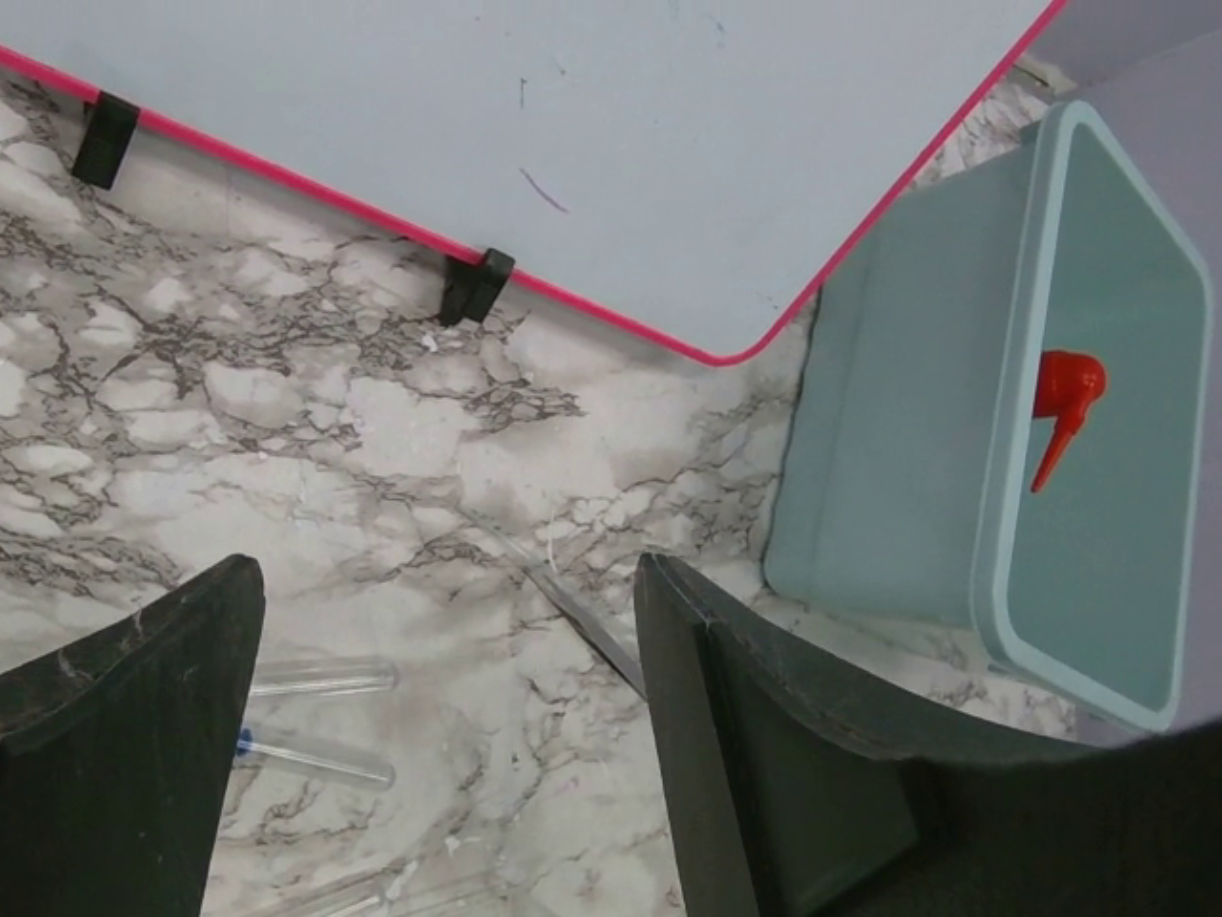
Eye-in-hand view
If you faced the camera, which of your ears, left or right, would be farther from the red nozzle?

right

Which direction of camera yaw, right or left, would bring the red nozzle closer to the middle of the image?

right

